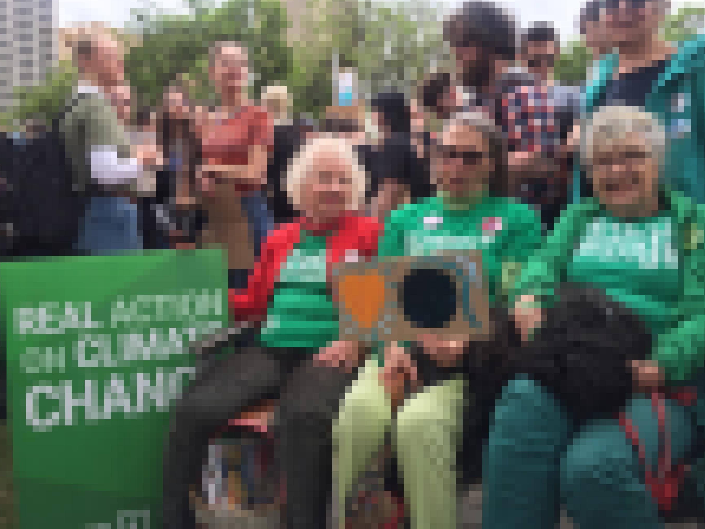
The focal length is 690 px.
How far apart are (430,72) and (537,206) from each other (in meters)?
1.31

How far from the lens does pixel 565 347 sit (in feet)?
6.29

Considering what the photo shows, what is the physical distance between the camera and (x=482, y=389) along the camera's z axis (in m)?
2.04

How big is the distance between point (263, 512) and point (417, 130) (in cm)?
179

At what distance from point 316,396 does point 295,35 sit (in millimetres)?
21604

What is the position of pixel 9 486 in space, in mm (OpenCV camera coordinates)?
(-1233, 798, 2496)

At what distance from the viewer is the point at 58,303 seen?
228cm

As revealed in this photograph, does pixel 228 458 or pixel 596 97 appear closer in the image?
pixel 228 458

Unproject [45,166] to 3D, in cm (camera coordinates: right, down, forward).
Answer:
(-125, -40, 283)

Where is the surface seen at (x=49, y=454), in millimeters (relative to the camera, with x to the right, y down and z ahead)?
(-982, 613, 2248)

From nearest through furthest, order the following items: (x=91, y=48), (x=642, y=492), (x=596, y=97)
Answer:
(x=642, y=492)
(x=596, y=97)
(x=91, y=48)

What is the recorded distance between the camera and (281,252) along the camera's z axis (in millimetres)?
2429

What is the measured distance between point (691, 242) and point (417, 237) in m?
0.82

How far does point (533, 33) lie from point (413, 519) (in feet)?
8.02

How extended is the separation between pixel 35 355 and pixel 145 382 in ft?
1.18

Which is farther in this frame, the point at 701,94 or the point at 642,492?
the point at 701,94

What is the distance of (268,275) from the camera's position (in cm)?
243

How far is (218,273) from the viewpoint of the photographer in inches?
93.6

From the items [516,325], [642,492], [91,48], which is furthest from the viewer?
[91,48]

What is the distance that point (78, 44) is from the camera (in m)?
3.08

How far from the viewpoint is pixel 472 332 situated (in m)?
2.02

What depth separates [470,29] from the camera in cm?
308

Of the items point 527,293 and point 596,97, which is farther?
point 596,97
